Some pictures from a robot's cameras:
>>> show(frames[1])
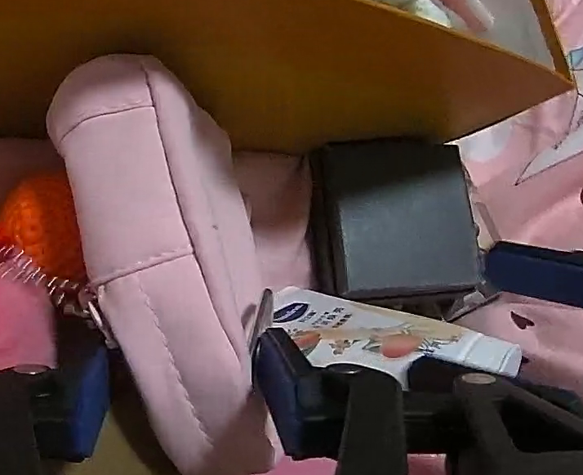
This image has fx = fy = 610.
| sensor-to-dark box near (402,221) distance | 28.1 centimetres. |
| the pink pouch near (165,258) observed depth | 14.2 centimetres. |
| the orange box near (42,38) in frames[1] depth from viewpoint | 14.4 centimetres. |
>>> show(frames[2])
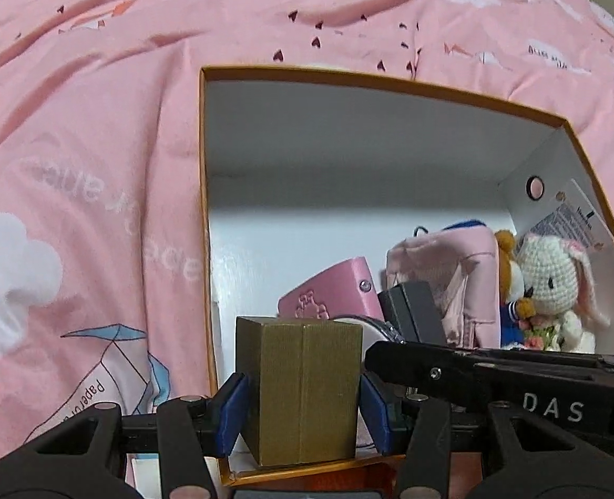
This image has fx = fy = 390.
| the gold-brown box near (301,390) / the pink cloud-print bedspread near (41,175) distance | 22.7 centimetres. |
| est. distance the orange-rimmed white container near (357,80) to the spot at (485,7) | 63.4 centimetres. |
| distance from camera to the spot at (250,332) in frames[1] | 14.9 centimetres. |
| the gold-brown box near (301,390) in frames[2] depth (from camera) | 12.9 centimetres. |
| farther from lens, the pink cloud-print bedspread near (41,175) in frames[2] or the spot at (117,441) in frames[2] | The pink cloud-print bedspread near (41,175) in frames[2]. |
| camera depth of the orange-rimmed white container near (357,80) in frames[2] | 23.5 centimetres. |
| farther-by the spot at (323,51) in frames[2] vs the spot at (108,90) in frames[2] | 9.4 centimetres. |
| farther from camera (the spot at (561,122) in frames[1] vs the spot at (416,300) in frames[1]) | The spot at (561,122) in frames[1]. |
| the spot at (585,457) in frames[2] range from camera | 5.6 centimetres. |
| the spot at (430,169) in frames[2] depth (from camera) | 33.8 centimetres. |
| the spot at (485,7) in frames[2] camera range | 62.0 centimetres. |
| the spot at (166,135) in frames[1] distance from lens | 15.4 centimetres. |
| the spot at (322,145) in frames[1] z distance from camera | 27.8 centimetres. |
